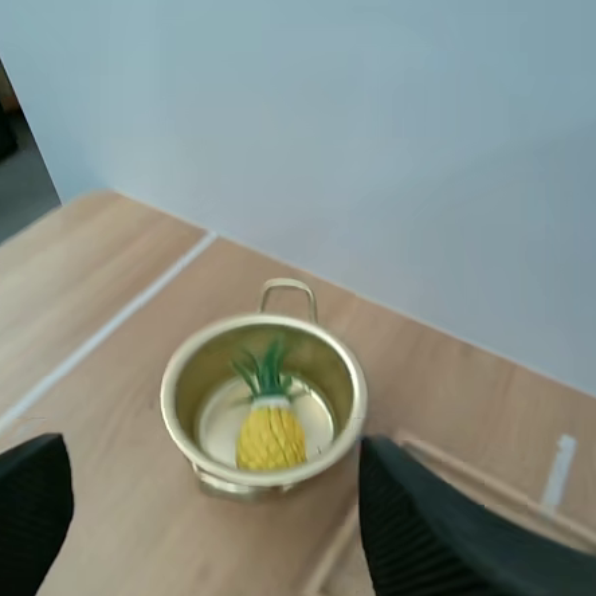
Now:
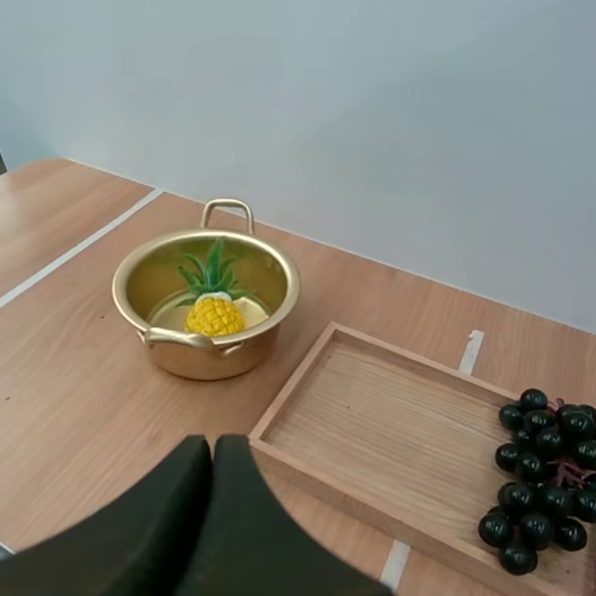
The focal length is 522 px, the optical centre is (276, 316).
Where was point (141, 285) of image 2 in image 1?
[190, 378]
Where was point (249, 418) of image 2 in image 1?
[304, 547]
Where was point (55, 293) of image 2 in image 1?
[102, 371]
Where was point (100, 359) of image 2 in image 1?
[147, 462]
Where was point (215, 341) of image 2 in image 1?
[271, 482]
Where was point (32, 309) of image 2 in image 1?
[79, 392]
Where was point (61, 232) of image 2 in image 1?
[109, 290]
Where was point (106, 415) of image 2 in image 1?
[153, 538]
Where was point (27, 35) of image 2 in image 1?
[71, 69]
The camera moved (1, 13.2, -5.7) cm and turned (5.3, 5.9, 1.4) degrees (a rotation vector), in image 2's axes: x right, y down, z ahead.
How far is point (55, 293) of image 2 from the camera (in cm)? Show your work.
Match in image 1: (102, 371)
Lens distortion: small
Without the rotation = (102, 371) rotated by (-5.3, -5.9, -1.4) degrees = (39, 429)
Disparity in y = 429 - 293 = 136 px
Pixels from centre = 429 - 316 = 113 px
Depth = (focal length × move down - pixels from centre × move ahead) / disparity = (522 × 13.2 - 113 × (-5.7)) / 136 = (6890.4 - (-644.1)) / 136 = 7534.5 / 136 = 55.4 cm
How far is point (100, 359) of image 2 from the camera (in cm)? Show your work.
Match in image 1: (147, 462)
Lens distortion: small
Without the rotation = (147, 462) rotated by (-5.3, -5.9, -1.4) degrees = (88, 525)
Disparity in y = 525 - 359 = 166 px
Pixels from centre = 525 - 316 = 209 px
Depth = (focal length × move down - pixels from centre × move ahead) / disparity = (522 × 13.2 - 209 × (-5.7)) / 166 = (6890.4 - (-1191.3)) / 166 = 8081.7 / 166 = 48.7 cm
